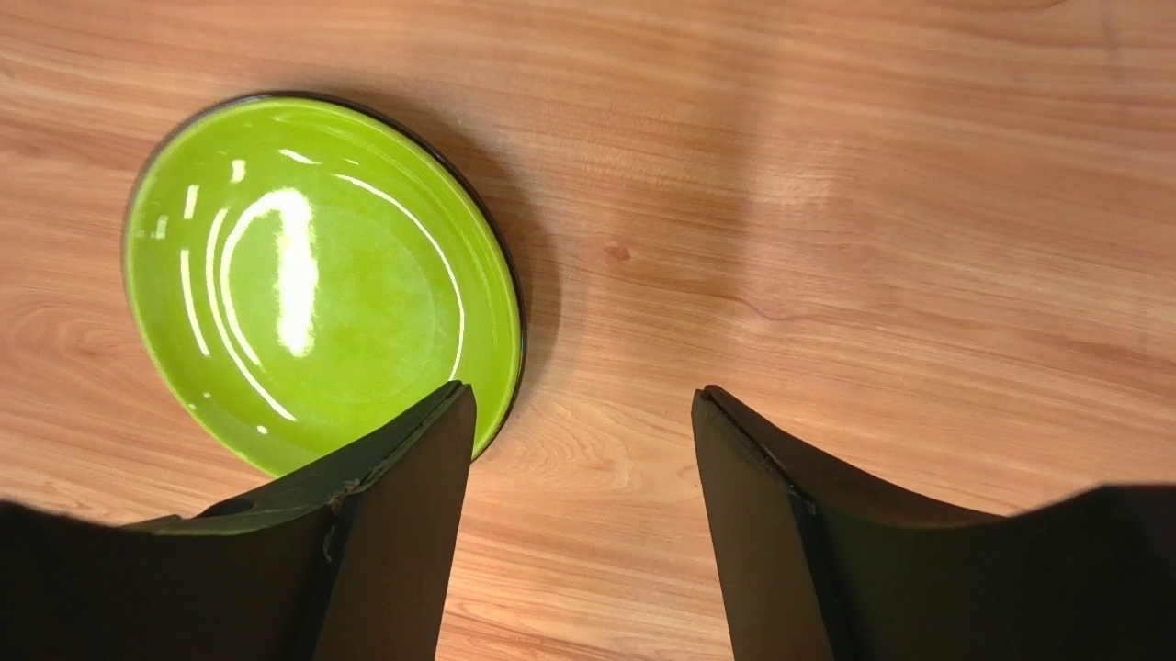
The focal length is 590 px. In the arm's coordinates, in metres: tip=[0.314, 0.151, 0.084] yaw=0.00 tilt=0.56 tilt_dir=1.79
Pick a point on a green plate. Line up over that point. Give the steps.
Green plate: at (320, 276)
Going straight down, the gripper lands at: (608, 305)
Gap right in the picture ≈ -0.110 m
Gap up in the picture ≈ 0.011 m
Picture right, in the arm's axes = (cos(yaw), sin(yaw)) = (cos(0.00), sin(0.00)) = (1.000, 0.000)
Picture up, in the arm's axes = (-sin(yaw), cos(yaw)) = (0.000, 1.000)
Move = gap right * picture right + gap up * picture up = -0.110 * (1.000, 0.000) + 0.011 * (0.000, 1.000) = (-0.110, 0.011) m
New position = tip + move = (0.314, 0.151) + (-0.110, 0.011) = (0.204, 0.162) m
Distance to move = sqrt((-0.110)^2 + 0.011^2) = 0.111 m
Already lined up (within 0.02 m)? 0.111 >= 0.02, so no
